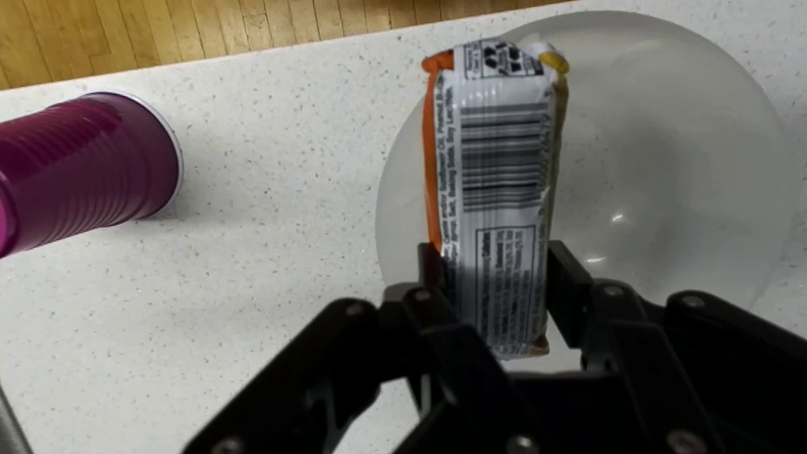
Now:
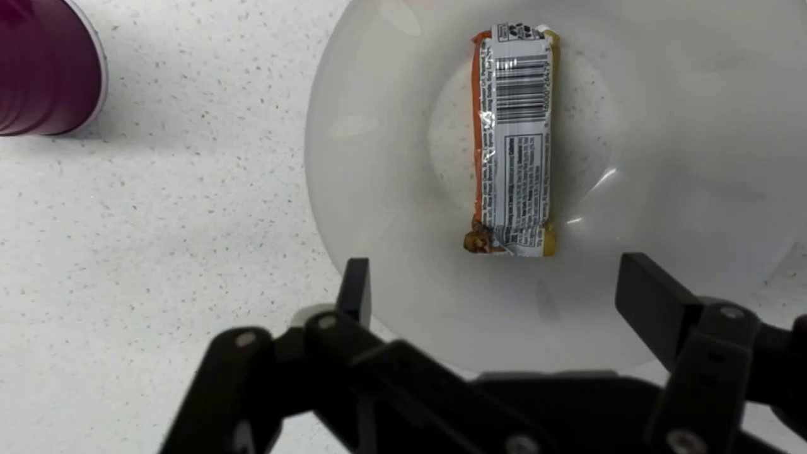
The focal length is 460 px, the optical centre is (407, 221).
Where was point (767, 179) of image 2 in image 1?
[752, 218]
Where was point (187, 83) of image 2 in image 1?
[252, 166]
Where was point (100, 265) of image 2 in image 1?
[178, 326]
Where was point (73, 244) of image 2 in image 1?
[153, 309]
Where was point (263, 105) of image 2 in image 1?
[317, 179]
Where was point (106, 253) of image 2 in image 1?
[183, 315]
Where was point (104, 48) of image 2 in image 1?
[180, 144]
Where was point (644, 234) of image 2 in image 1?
[654, 264]
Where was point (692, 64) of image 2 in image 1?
[680, 128]
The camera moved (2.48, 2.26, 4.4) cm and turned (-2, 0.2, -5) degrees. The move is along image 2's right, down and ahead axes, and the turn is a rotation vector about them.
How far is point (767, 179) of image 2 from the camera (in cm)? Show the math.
In image 1: (752, 218)
Lens distortion: small
Corrected for the turn = (752, 218) rotated by (2, -0.2, 5) degrees = (749, 232)
Parallax in y = 232 - 179 = 53 px
Pixels from centre = 232 - 221 = 11 px
Depth = (focal length × move down - pixels from centre × move ahead) / parallax = (460 × 2.26 - 11 × 4.4) / 53 = (1039.6 - 48.4) / 53 = 991.2 / 53 = 18.7 cm
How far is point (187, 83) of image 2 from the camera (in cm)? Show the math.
In image 1: (252, 166)
Lens distortion: small
Corrected for the turn = (252, 166) rotated by (2, -0.2, 5) degrees = (256, 136)
Parallax in x = 256 - 187 = 69 px
Pixels from centre = 256 - 407 = -151 px
Depth = (focal length × move right - pixels from centre × move ahead) / parallax = (460 × 2.48 - (-151) × 4.4) / 69 = (1140.8 - (-664.4)) / 69 = 1805.2 / 69 = 26.2 cm
